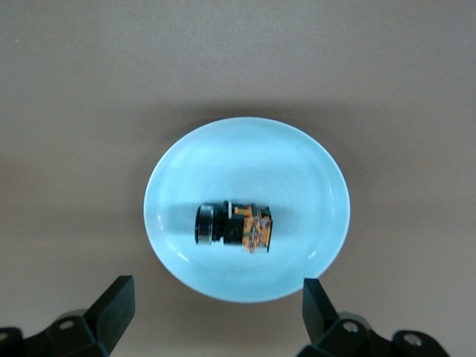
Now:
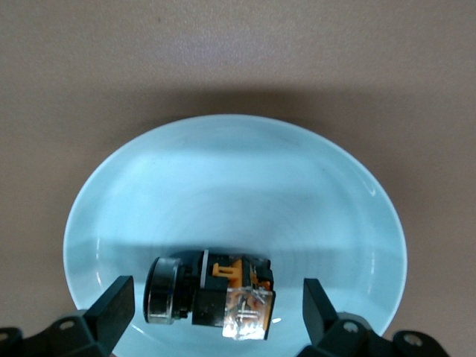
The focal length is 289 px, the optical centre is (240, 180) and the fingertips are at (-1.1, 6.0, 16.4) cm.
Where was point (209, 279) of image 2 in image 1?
[233, 215]
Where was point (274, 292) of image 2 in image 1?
[272, 220]
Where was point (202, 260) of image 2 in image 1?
[228, 204]
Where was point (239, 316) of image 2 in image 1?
[251, 237]
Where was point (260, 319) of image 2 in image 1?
[264, 238]
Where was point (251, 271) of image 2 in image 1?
[257, 211]
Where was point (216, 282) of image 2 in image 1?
[237, 216]
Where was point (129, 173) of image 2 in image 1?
[183, 154]
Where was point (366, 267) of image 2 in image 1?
[328, 211]
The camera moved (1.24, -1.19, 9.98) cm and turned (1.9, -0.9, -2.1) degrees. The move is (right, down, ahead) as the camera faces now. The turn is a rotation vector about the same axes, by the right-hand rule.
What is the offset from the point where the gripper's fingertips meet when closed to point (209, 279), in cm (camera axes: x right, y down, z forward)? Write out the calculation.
Same point in image 1: (233, 215)
Lens distortion: small
Without the rotation = (233, 215) rotated by (-1.9, 0.9, 2.1) degrees = (236, 225)
Disparity in y = 225 − 279 = -54 px
Pixels from centre = 225 − 180 = 45 px
Depth = (focal length × move down − pixels from centre × move ahead) ÷ disparity = (289 × (-1.19) − 45 × 9.98) ÷ (-54) = (-343.91 − 449.1) ÷ (-54) = -793.01 ÷ (-54) = 14.7 cm
Right of the camera = (x − centre x) × depth ÷ focal length = (209 − 240) × 14.7 ÷ 289 = -1.6 cm
Down from the camera = (y − centre y) × depth ÷ focal length = (279 − 180) × 14.7 ÷ 289 = 5.0 cm
Offset = (right, down, depth) − fingertips = (-1.6, 5.0, 14.7) − (-1.1, 6.0, 16.4) = (-0.5, -1.0, -1.7) cm
Would closing now pinch that exact spot? maybe
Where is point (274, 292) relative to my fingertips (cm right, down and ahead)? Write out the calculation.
Same point in image 1: (272, 220)
Lens distortion: small
Without the rotation = (272, 220) rotated by (-1.9, 0.9, 2.1) degrees = (275, 231)
Disparity in y = 231 − 292 = -61 px
Pixels from centre = 231 − 180 = 51 px
Depth = (focal length × move down − pixels from centre × move ahead) ÷ disparity = (289 × (-1.19) − 51 × 9.98) ÷ (-61) = (-343.91 − 508.98) ÷ (-61) = -852.89 ÷ (-61) = 14.0 cm
Right of the camera = (x − centre x) × depth ÷ focal length = (274 − 240) × 14.0 ÷ 289 = 1.6 cm
Down from the camera = (y − centre y) × depth ÷ focal length = (292 − 180) × 14.0 ÷ 289 = 5.4 cm
Offset = (right, down, depth) − fingertips = (1.6, 5.4, 14.0) − (-1.1, 6.0, 16.4) = (2.7, -0.6, -2.4) cm
Would closing now pinch that exact spot? maybe
